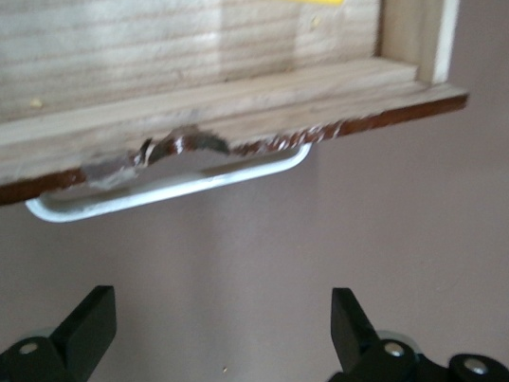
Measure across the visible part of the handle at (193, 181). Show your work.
True size ≈ 15.5 cm
Edges: (32, 212), (300, 161)
Size in pixels = √((300 − 32)² + (212 − 161)²) = 273 px
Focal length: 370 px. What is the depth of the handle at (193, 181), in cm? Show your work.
Distance from the camera = focal length × true size / size in pixels = 370 × 15.5 / 273 = 21.0 cm
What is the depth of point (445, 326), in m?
0.528
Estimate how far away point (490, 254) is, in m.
0.509
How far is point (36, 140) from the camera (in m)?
0.173
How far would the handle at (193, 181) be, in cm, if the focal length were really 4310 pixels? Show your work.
Distance from the camera = focal length × true size / size in pixels = 4310 × 15.5 / 273 = 244.7 cm
